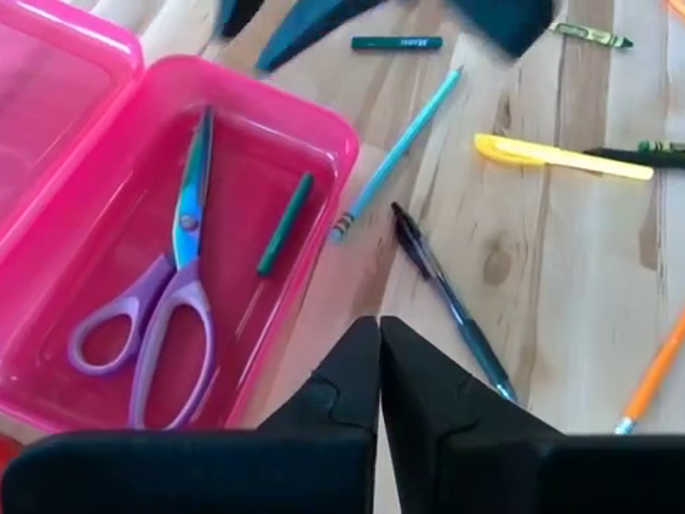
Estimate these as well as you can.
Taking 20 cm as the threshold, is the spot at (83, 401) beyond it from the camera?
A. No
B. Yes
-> B
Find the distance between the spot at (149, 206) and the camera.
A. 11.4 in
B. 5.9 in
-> A
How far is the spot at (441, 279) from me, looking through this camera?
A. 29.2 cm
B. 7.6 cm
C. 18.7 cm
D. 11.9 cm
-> A
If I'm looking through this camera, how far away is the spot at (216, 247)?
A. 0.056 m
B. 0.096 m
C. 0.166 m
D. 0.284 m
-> D
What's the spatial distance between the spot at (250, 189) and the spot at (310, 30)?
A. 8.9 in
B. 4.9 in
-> B
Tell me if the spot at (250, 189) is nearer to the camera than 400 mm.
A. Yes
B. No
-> A
